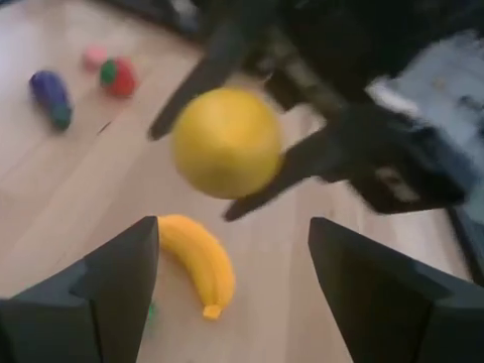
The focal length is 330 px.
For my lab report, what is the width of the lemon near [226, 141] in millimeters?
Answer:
~42 millimetres
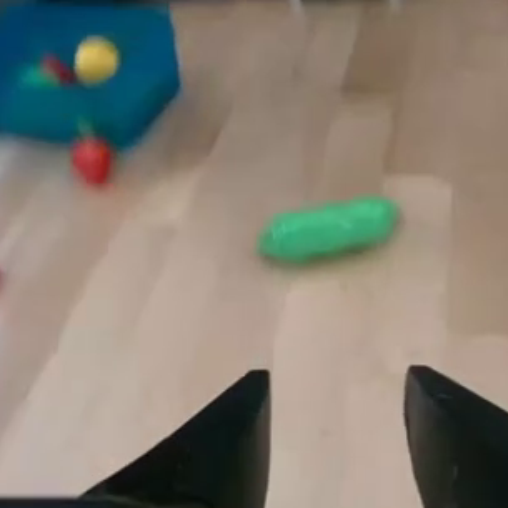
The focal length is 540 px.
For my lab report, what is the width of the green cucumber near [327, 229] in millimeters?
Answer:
~35 millimetres
